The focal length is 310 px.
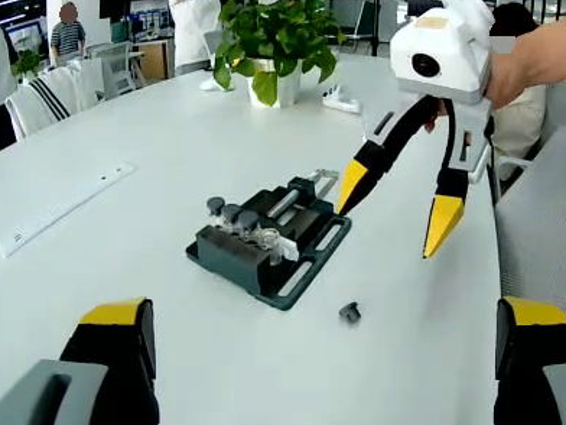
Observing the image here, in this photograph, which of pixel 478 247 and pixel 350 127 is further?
pixel 350 127

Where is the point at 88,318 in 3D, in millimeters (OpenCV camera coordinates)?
(-68, 39, 85)

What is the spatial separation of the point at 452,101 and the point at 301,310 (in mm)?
227

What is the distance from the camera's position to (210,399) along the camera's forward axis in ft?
0.656

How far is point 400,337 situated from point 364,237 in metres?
0.138

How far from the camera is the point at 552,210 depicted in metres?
0.255

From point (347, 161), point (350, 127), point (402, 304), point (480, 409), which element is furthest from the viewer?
point (350, 127)

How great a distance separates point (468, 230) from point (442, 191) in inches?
7.32

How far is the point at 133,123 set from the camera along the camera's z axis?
711 mm

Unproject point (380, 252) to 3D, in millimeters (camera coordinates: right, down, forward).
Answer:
(108, 46, 327)

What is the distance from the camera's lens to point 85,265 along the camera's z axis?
0.312 meters

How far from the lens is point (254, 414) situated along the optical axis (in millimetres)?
191

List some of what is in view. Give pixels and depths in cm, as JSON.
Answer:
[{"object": "small dark rubber stopper", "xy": [348, 312], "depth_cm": 25.2}, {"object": "black vise", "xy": [234, 259], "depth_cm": 27.3}, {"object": "potted plant", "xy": [275, 42], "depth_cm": 63.5}]

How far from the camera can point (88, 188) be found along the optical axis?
1.480ft

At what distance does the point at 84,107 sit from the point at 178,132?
58.6 centimetres

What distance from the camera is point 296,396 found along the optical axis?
0.203 meters

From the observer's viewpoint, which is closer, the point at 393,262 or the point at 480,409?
the point at 480,409

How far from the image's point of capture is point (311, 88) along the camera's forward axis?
0.928 meters
